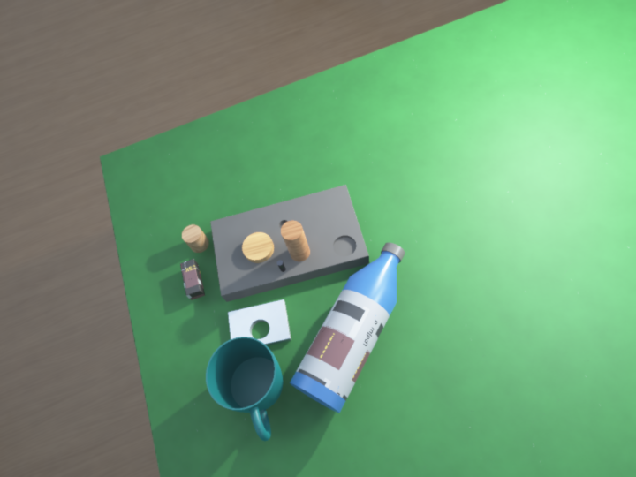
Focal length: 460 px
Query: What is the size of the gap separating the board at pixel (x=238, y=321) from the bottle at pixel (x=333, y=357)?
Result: 4.1 centimetres
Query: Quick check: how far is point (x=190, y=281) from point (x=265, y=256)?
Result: 11.5 centimetres
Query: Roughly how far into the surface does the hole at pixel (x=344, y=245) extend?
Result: 0.6 centimetres
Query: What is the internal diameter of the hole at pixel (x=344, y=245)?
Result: 3.3 centimetres
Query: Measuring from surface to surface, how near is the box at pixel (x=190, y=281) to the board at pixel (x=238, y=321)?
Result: 4.9 centimetres
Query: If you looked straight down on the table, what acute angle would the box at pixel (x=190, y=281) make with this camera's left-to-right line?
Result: 72°
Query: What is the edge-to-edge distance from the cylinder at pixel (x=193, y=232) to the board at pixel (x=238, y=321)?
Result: 11.3 centimetres
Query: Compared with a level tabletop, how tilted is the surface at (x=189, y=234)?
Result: 0°
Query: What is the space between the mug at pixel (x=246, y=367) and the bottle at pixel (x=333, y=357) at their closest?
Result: 1.2 centimetres
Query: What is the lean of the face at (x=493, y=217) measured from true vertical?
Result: 90°
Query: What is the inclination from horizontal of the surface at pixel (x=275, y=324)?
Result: 0°
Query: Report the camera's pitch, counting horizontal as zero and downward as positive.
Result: 62°
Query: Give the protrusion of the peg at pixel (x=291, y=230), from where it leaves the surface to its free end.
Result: 6.7 centimetres
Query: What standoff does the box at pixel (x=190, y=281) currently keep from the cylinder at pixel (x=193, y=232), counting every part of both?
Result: 1.9 centimetres
